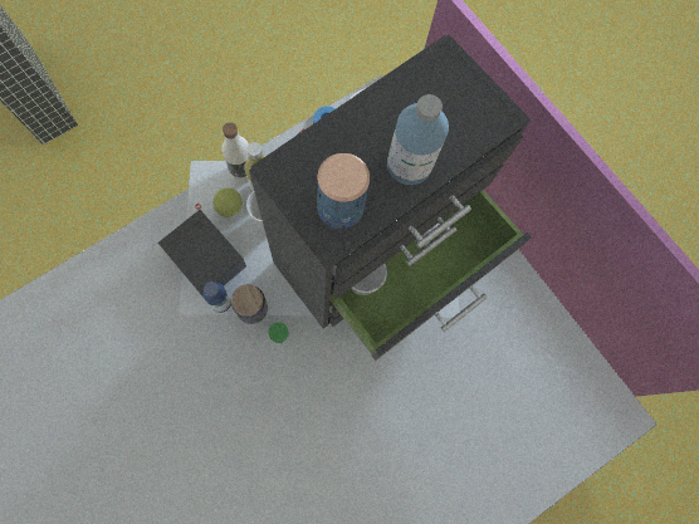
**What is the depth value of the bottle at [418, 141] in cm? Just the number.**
78.6

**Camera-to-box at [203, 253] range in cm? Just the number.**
135.3

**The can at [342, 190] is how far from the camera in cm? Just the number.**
77.5

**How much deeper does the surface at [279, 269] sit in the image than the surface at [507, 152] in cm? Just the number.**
42.3

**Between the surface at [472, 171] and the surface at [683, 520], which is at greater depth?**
surface at [683, 520]

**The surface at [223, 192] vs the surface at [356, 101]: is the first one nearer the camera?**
No.

